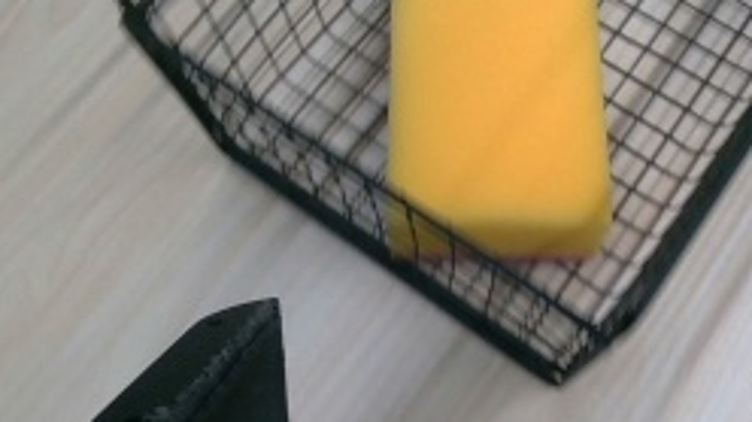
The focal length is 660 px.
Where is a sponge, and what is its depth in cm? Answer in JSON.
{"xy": [501, 92], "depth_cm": 20.6}
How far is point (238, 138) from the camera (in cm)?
23.6
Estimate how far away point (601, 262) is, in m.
0.23
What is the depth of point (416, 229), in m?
0.20
